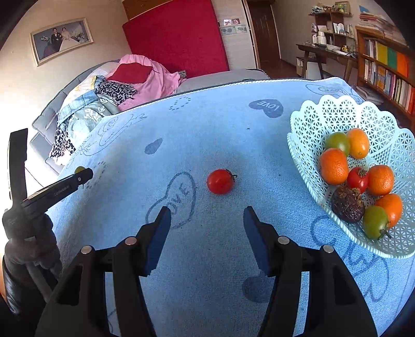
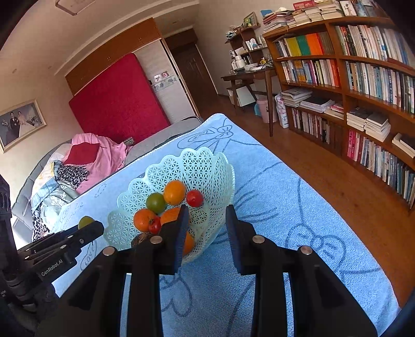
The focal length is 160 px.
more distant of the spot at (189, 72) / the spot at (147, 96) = The spot at (189, 72).
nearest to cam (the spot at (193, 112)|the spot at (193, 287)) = The spot at (193, 287).
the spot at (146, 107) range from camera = 2719 millimeters.
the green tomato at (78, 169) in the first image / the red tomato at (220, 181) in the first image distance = 227 millimeters.
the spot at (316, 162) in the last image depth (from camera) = 1110 millimeters.
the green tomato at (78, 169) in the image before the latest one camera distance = 202 millimeters.
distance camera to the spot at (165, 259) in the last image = 68 millimeters.
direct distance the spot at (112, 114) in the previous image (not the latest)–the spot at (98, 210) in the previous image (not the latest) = 906 millimeters.
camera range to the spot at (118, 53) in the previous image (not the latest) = 1991 millimeters.
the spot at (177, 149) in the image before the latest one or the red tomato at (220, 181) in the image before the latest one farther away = The spot at (177, 149) in the image before the latest one.
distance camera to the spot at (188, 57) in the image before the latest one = 2358 millimeters.
